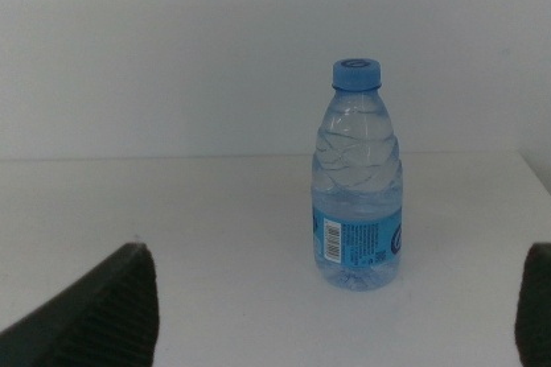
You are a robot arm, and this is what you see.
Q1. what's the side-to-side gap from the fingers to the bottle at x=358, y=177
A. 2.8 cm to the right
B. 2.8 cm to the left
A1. A

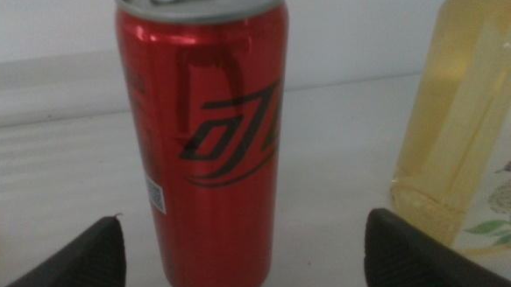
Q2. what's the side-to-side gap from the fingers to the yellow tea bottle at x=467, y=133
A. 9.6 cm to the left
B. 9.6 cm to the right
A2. B

